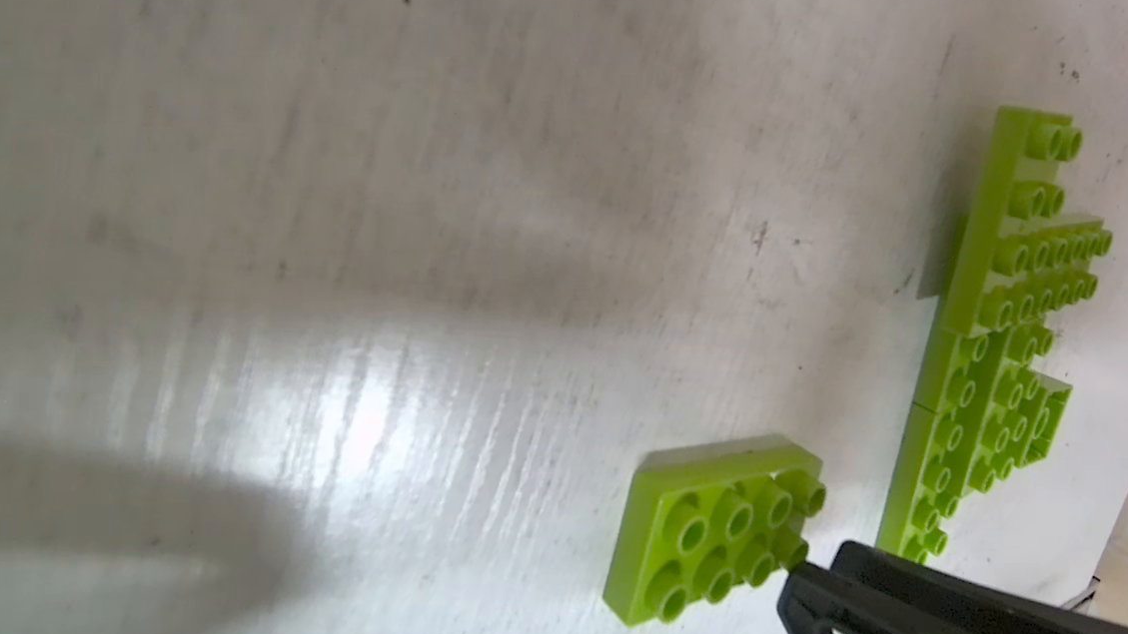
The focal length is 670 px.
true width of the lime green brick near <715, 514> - 3.6 centimeters
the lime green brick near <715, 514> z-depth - 15.9 centimeters
